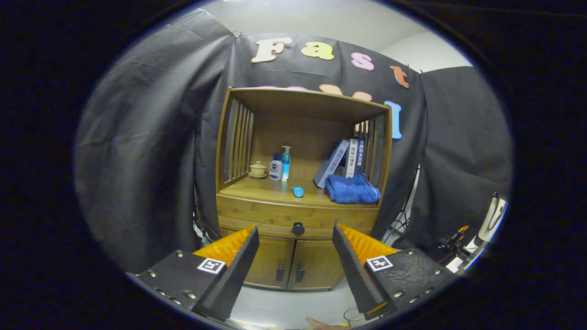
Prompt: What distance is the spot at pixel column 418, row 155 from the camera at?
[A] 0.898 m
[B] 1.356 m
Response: A

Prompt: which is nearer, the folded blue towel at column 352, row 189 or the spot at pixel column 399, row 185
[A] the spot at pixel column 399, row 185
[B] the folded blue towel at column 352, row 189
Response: B

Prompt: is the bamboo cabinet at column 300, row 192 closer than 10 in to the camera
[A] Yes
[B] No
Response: B

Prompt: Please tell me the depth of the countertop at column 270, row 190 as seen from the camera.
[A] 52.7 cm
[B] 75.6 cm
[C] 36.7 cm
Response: A

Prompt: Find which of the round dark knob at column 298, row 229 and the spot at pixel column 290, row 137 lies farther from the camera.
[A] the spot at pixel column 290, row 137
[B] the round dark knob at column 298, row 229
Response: A

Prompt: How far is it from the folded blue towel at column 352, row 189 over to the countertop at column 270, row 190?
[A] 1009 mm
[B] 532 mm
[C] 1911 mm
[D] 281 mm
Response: D

